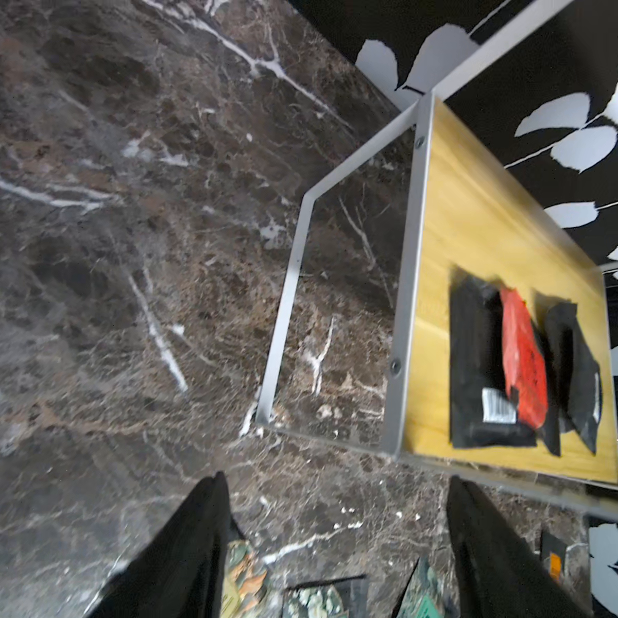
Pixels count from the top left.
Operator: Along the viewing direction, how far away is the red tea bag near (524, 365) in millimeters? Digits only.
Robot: 205
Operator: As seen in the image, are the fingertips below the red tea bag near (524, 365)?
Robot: yes
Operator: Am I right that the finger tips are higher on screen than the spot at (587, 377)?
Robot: no
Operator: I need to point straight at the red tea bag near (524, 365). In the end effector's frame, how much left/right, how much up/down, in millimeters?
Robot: right: 102, down: 37
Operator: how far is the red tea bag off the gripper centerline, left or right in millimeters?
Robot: right: 102
